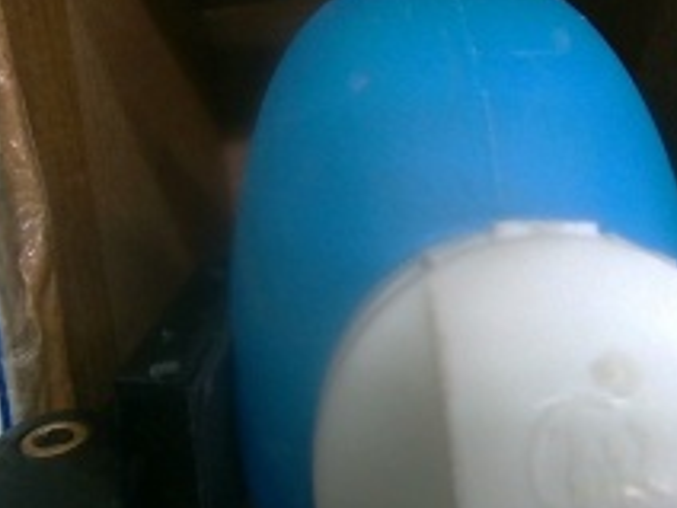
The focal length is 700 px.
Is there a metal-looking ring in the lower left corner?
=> Yes, there is.
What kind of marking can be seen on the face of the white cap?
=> A faint raised circular emblem
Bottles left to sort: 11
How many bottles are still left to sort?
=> 11 bottles
Relative to the camera, is the spot at pixel (52,129) nearer than the spot at pixel (36,490)?
=> no
Estimate the camera's range to the point @ (23,196).
=> ~7.5cm
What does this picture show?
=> A blurry close-up of a rounded blue plastic container with a large white cap, with dark objects and a brown wood-like surface beside it.
